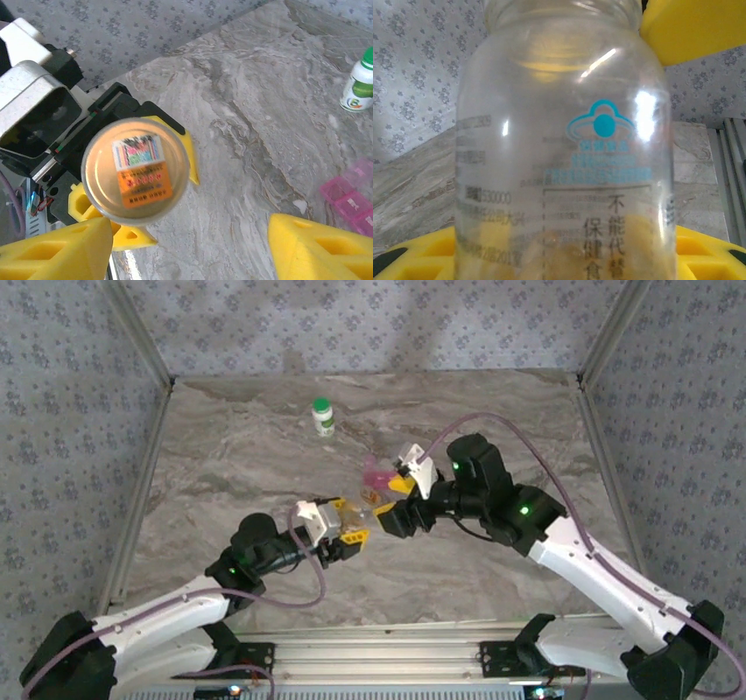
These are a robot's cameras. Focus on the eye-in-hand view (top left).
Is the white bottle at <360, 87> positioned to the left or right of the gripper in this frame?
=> right
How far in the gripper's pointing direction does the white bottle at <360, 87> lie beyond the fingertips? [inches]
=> 12
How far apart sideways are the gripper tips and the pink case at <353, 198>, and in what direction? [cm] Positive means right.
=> 23
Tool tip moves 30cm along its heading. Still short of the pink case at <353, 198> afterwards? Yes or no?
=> no
